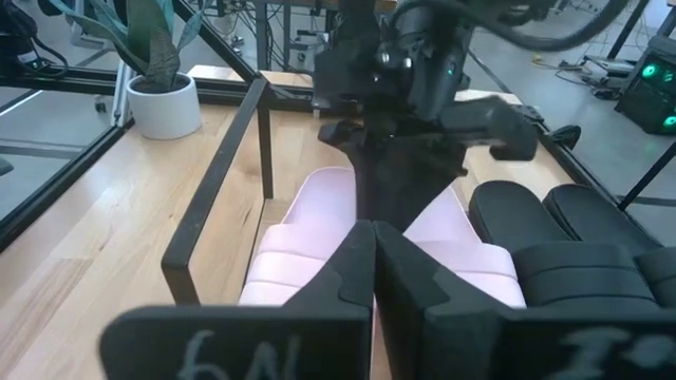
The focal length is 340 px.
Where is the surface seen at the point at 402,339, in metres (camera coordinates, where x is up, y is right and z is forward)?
(-0.032, 0.015, 0.074)

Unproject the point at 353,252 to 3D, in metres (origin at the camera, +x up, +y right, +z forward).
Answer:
(-0.015, 0.004, 0.082)

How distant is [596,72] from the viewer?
3470 mm

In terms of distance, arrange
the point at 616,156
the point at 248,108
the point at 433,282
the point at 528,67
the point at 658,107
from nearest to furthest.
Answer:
the point at 433,282 < the point at 248,108 < the point at 616,156 < the point at 658,107 < the point at 528,67

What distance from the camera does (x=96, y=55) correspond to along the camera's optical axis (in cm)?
255.5

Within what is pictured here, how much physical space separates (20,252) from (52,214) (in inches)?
2.18

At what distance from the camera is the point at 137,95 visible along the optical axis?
0.475 metres

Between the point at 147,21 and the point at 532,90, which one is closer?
the point at 147,21

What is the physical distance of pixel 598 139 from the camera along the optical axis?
104.48 inches

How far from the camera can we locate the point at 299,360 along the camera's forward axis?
3.7 cm

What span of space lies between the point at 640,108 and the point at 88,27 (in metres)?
3.890

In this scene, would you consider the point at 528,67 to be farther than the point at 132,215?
Yes

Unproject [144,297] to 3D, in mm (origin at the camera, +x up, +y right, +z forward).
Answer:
(-98, -176, 313)

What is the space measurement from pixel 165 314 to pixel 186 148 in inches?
20.37

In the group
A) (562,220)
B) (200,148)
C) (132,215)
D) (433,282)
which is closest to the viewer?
(433,282)

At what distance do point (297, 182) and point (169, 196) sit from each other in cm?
16.1

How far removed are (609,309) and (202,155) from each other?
0.481m

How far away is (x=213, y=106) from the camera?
2.022 ft

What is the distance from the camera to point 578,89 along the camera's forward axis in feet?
11.342

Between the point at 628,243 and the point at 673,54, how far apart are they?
11.781 ft

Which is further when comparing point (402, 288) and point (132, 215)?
point (132, 215)

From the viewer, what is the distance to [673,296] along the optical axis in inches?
9.57

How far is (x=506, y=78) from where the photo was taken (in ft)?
11.435
